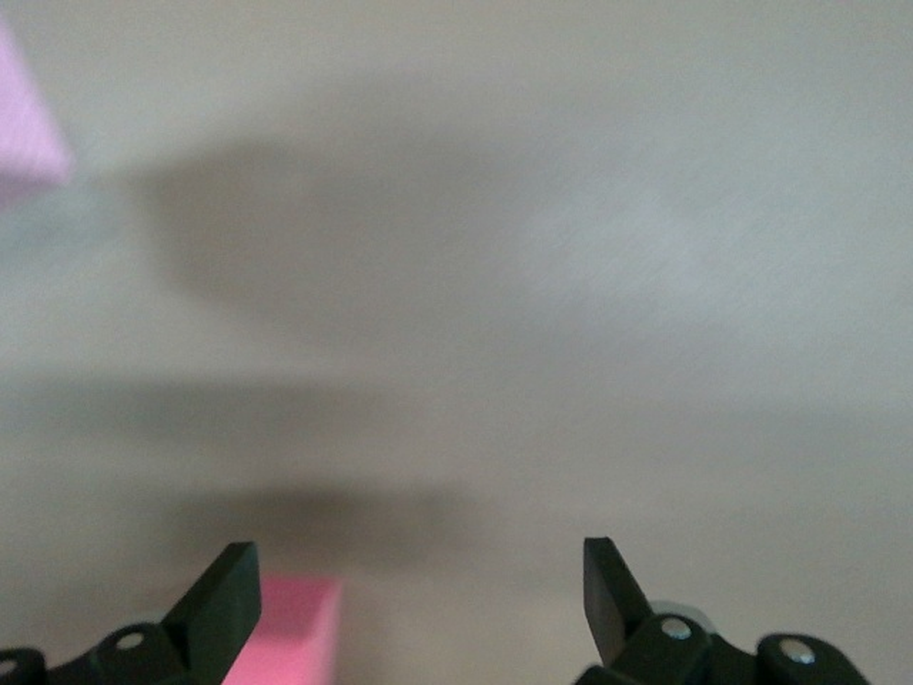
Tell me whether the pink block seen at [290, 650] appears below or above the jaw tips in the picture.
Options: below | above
below
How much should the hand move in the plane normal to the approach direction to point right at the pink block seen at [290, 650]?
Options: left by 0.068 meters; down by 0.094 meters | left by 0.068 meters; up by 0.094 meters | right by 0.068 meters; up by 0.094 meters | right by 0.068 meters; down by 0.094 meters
left by 0.068 meters; down by 0.094 meters
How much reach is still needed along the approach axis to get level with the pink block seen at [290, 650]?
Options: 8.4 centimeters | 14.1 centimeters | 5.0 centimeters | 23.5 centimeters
8.4 centimeters
